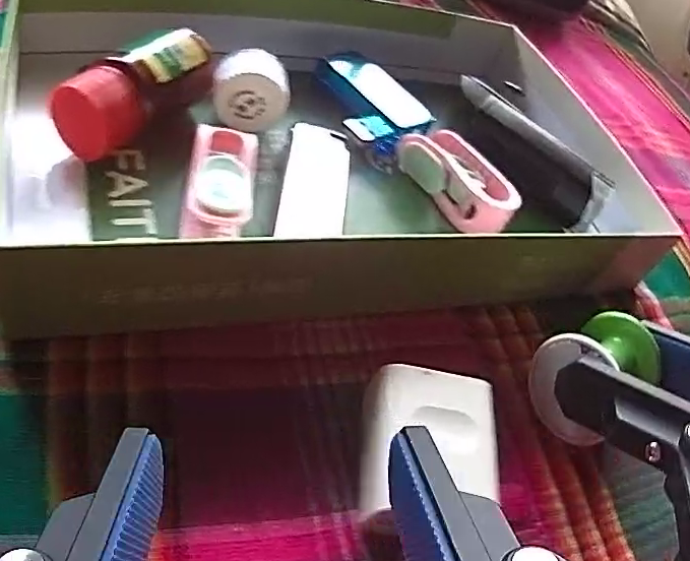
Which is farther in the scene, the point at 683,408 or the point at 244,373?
the point at 244,373

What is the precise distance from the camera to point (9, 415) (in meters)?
0.13

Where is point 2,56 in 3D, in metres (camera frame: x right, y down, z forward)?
(-0.105, -0.071, 0.165)

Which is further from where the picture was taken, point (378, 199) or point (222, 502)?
point (378, 199)

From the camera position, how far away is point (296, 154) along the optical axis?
0.21m

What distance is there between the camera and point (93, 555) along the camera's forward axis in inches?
3.02

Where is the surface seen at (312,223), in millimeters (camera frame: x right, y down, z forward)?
(-10, -18, 192)

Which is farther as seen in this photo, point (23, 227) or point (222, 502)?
point (23, 227)

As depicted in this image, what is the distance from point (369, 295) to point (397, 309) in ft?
0.06

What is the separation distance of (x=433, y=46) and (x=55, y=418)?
0.24 m

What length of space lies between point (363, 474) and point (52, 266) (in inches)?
3.53

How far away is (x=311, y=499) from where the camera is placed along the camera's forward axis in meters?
0.15

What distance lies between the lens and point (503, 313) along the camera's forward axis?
8.33 inches

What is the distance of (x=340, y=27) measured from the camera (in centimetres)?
26.9

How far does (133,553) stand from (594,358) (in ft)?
0.43

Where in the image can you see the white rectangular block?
(441,426)

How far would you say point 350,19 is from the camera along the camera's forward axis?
0.879 ft

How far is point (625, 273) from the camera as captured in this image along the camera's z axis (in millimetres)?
232
